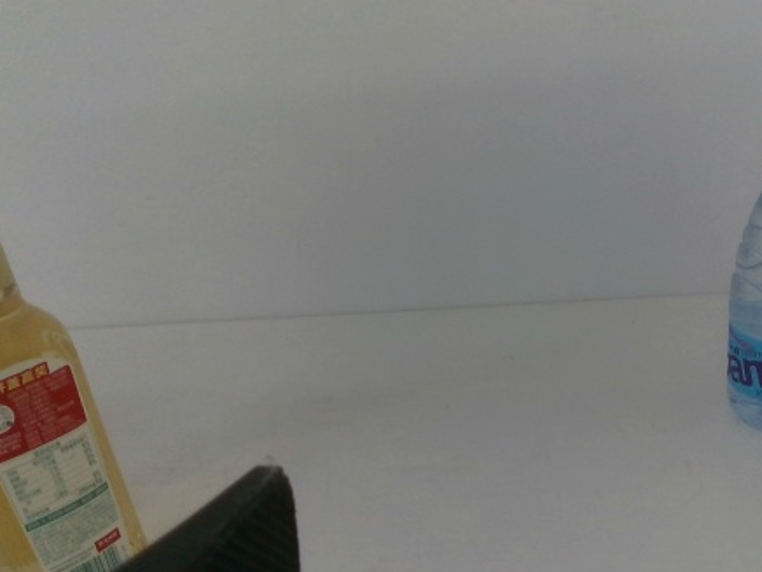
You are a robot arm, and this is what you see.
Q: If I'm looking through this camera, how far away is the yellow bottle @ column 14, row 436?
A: 30.7 cm.
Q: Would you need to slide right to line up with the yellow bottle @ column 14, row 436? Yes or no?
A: No.
